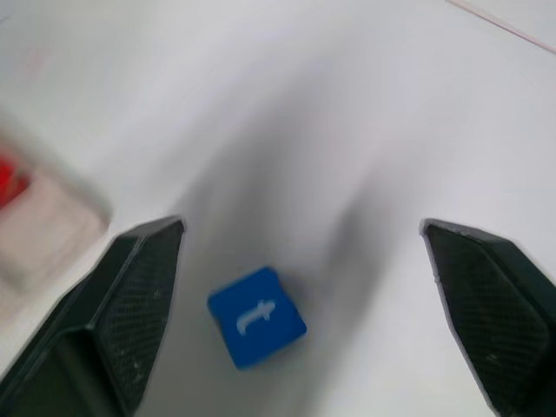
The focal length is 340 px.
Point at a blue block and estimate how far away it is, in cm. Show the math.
Location: (259, 321)
Edges: (237, 282), (274, 351)
Span in the image = √((274 − 237)² + (351 − 282)²) = 78 px
Physical span ≈ 2.9 cm
Distance = focal length × physical span ÷ span in the image = 340 × 2.9 ÷ 78 = 12.6 cm
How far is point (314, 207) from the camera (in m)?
0.17
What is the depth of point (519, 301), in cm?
6.2
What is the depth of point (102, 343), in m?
0.06
